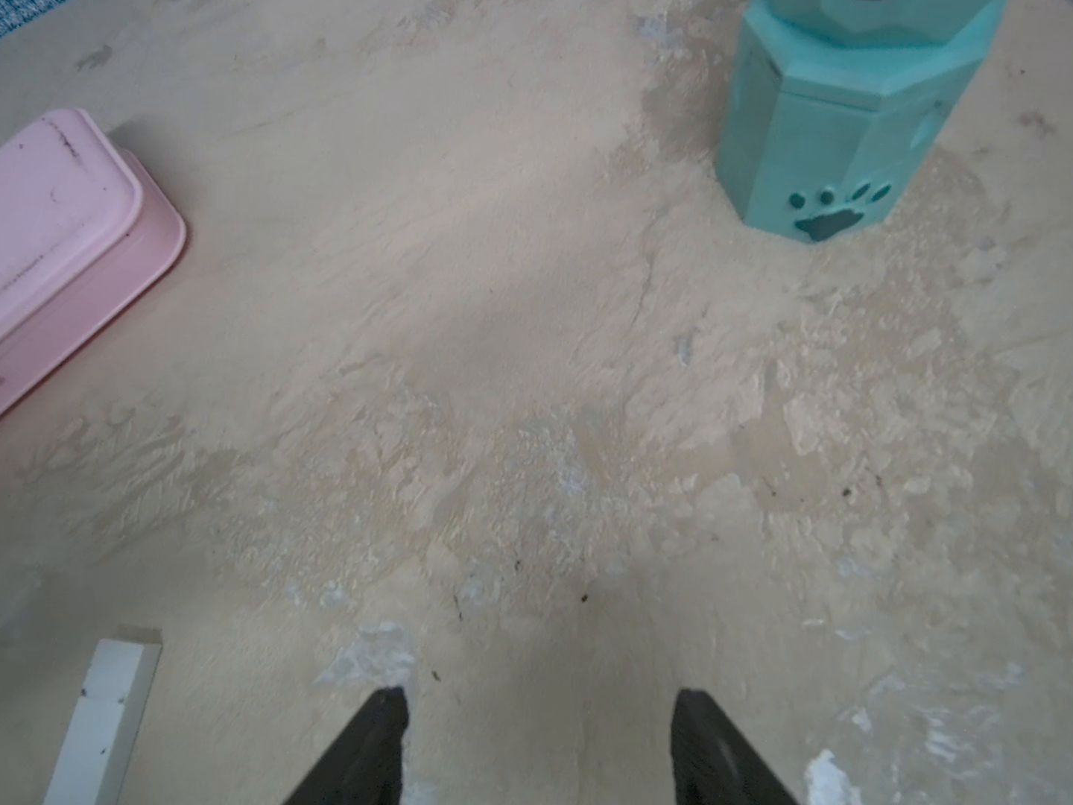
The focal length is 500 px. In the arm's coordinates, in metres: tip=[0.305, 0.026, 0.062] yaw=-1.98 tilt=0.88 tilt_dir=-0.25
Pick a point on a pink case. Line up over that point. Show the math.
Pink case: pixel (27, 256)
Where the gripper would land: (574, 705)
Error right in the picture: about -0.204 m
Error up in the picture: about 0.144 m
Picture right, in the arm's axes = (cos(yaw), sin(yaw)) = (cos(-1.98), sin(-1.98)) = (-0.398, -0.917)
Picture up, in the arm's axes = (-sin(yaw), cos(yaw)) = (0.917, -0.398)
Move = error right * picture right + error up * picture up = -0.204 * (-0.398, -0.917) + 0.144 * (0.917, -0.398) = (0.213, 0.130) m
Goal = tip + move = (0.305, 0.026) + (0.213, 0.130) = (0.518, 0.156) m
Distance to move = sqrt(0.213^2 + 0.130^2) = 0.250 m
Lined up before the move (within 0.02 m)? 0.250 >= 0.02, so no
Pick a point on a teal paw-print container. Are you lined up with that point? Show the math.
Teal paw-print container: pixel (837, 113)
Where the gripper would land: (574, 705)
Error right in the picture: about 0.078 m
Error up in the picture: about 0.133 m
Picture right, in the arm's axes = (cos(yaw), sin(yaw)) = (cos(-1.98), sin(-1.98)) = (-0.398, -0.917)
Picture up, in the arm's axes = (-sin(yaw), cos(yaw)) = (0.917, -0.398)
Move = error right * picture right + error up * picture up = 0.078 * (-0.398, -0.917) + 0.133 * (0.917, -0.398) = (0.091, -0.124) m
Goal = tip + move = (0.305, 0.026) + (0.091, -0.124) = (0.396, -0.098) m
Distance to move = sqrt(0.091^2 + (-0.124)^2) = 0.154 m
Lined up (within 0.02 m)? 0.154 >= 0.02, so no
